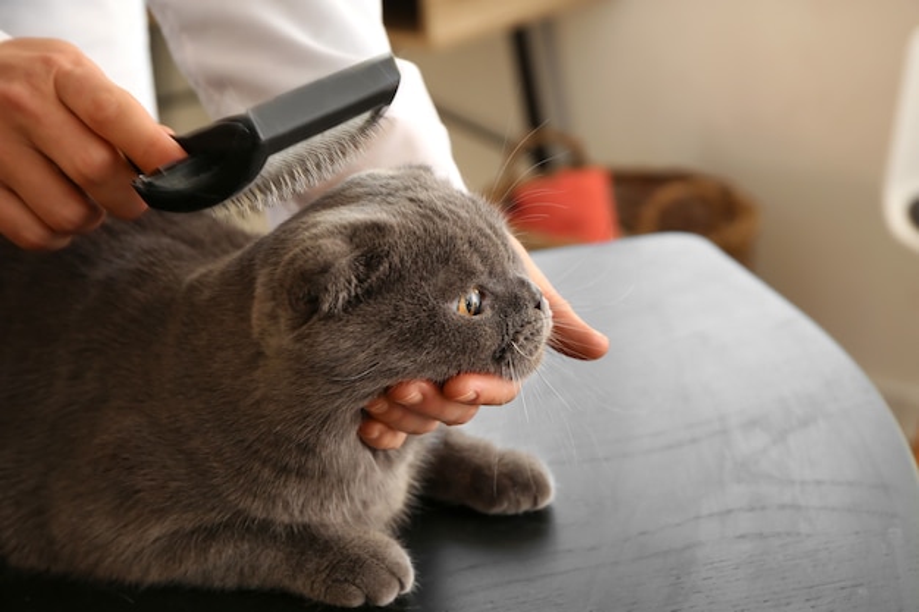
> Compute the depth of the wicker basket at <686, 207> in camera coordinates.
198 centimetres
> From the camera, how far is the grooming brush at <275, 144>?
85 centimetres
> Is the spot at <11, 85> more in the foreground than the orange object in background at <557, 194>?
yes
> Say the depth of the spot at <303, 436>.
93 centimetres
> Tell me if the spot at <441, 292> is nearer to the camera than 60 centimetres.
no
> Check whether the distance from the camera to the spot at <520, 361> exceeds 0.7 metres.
yes
